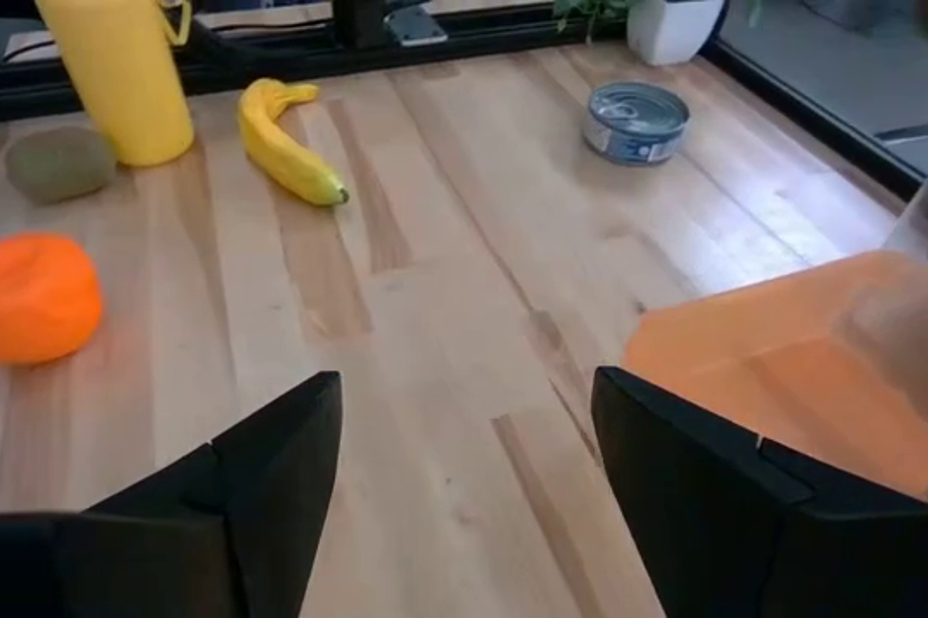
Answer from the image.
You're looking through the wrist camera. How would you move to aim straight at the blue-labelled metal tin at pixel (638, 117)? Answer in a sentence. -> Shift it 16.8 cm right and 3.7 cm up.
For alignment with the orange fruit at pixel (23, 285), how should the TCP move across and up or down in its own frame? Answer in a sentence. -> Go 22.5 cm left and 3.9 cm down.
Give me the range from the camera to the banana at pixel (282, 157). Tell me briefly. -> 42.7 cm from the camera.
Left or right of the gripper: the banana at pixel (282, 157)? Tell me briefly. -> Left for the banana at pixel (282, 157).
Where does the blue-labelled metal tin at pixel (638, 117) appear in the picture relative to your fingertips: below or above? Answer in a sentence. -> The blue-labelled metal tin at pixel (638, 117) appears above the fingertips in the picture.
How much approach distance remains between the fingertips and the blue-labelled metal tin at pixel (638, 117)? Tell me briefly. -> Approximately 40.1 cm.
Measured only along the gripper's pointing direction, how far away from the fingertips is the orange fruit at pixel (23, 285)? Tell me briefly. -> About 18.3 cm.
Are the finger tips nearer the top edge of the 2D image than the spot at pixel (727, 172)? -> No.
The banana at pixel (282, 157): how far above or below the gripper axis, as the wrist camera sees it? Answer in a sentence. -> Offset is 1.0 cm up.
